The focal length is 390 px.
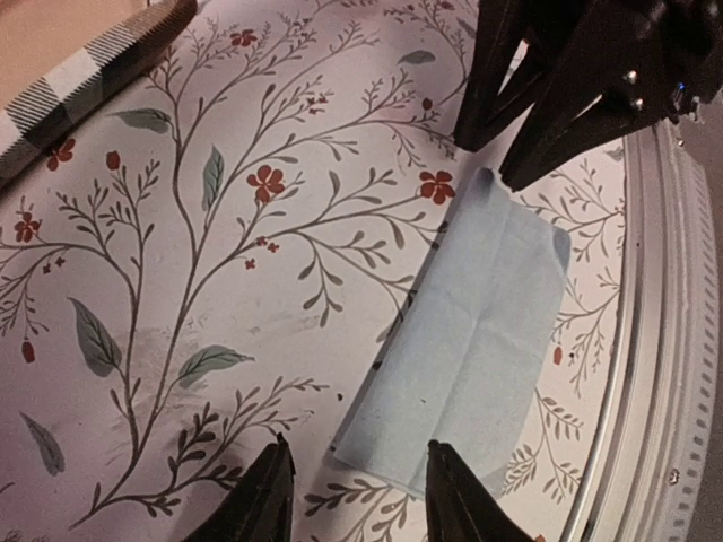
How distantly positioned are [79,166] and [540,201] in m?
0.22

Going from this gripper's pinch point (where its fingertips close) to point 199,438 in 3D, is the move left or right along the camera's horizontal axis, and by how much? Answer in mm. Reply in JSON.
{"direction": "left", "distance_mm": 54}

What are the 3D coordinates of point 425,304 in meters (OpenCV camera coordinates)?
(0.026, 0.015, 0.148)

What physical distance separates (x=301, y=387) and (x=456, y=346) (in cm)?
6.2

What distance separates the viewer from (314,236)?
0.474 feet

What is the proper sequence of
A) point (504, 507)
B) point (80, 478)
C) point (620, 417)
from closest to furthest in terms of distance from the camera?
point (80, 478), point (504, 507), point (620, 417)

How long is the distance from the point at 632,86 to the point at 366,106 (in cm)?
11.6

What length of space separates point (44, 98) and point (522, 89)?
0.18 metres

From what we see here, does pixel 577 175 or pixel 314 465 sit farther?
pixel 577 175

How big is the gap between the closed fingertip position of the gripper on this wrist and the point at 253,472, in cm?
3.0

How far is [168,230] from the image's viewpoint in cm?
13.1

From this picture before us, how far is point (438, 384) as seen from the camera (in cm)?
13.9

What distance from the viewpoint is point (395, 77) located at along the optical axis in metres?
0.18

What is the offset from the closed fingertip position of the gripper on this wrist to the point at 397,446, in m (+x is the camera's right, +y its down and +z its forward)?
(0.014, 0.014, 0.035)

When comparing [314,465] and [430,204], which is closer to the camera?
[314,465]

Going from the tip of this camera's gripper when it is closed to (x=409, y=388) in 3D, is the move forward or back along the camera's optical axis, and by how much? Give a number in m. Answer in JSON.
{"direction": "forward", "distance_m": 0.042}

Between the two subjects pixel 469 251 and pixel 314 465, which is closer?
pixel 314 465

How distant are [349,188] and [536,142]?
0.07 metres

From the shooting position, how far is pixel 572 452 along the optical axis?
0.473 ft

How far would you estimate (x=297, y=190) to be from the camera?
14.8cm

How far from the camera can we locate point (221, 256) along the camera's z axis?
0.437 ft

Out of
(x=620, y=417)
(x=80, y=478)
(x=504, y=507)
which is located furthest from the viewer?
(x=620, y=417)

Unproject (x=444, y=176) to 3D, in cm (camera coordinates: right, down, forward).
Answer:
(3.9, -4.0, 16.9)

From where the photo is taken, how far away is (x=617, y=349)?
16.7 centimetres

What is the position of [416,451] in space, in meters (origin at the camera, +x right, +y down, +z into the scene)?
(0.021, 0.068, 0.129)

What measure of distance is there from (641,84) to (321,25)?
160 millimetres

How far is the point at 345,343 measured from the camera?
0.14 m
